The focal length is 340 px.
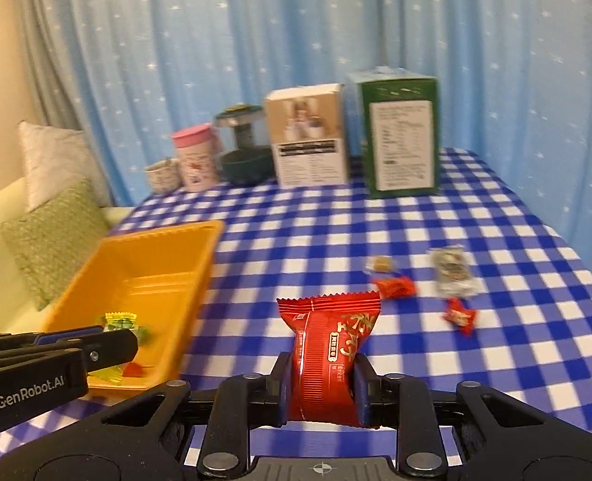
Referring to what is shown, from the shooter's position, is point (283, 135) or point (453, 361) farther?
point (283, 135)

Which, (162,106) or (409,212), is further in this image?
(162,106)

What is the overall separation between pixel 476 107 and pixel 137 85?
3.589 feet

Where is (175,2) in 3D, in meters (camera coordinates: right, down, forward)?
(-0.376, -0.733, 0.828)

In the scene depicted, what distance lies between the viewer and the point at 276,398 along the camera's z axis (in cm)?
8.7

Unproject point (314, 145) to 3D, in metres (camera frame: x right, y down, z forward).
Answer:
(0.033, -0.178, 0.631)

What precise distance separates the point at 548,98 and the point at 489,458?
0.896 meters

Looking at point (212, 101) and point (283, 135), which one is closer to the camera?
point (283, 135)

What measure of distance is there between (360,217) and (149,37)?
948mm

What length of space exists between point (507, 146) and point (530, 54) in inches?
10.04

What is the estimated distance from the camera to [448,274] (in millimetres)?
363

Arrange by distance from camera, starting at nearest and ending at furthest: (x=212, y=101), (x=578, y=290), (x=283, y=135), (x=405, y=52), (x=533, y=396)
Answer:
(x=533, y=396)
(x=578, y=290)
(x=283, y=135)
(x=405, y=52)
(x=212, y=101)

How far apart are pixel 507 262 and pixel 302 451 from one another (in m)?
0.339

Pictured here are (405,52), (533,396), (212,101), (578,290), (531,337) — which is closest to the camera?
(533,396)

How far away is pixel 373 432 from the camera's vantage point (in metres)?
0.246

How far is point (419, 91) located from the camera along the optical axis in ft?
1.569

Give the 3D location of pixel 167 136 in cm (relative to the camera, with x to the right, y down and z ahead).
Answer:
(-44.6, -36.9, 111.8)

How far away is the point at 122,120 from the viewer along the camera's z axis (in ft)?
3.916

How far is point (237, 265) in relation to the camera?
483mm

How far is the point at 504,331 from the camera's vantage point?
0.302 metres

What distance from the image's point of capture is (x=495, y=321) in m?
0.315

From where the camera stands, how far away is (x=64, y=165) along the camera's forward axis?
3.840ft

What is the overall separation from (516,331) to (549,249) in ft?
0.590
